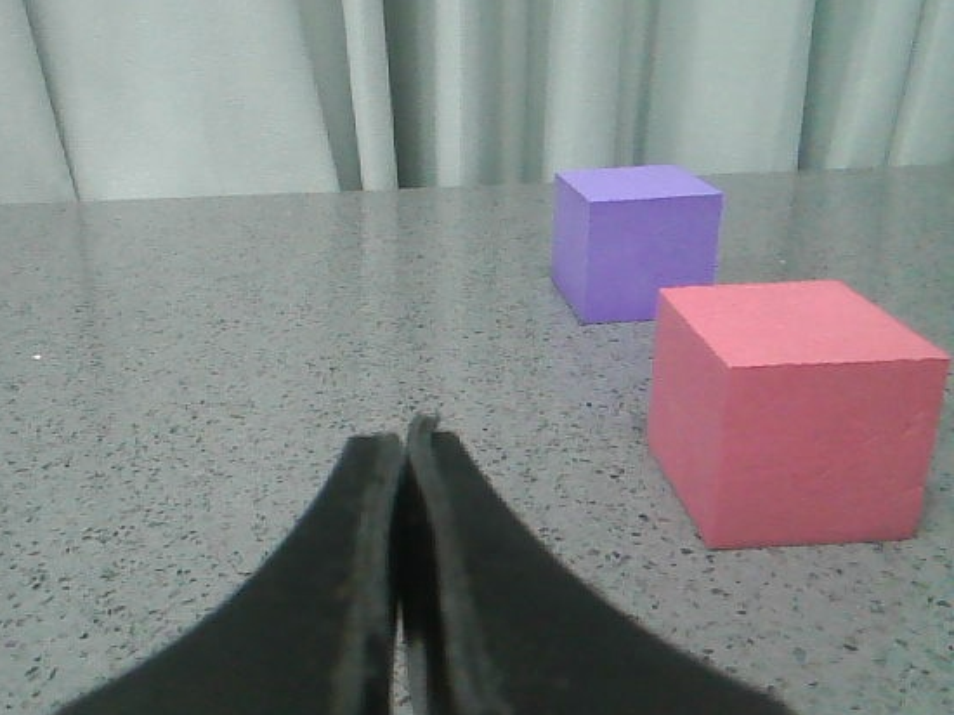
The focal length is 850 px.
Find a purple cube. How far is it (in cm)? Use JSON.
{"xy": [637, 240], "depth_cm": 38.2}
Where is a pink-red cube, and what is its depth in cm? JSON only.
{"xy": [788, 408], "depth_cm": 22.9}
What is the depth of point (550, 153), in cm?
64.3
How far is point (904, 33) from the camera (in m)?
0.617
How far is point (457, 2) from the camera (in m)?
0.583
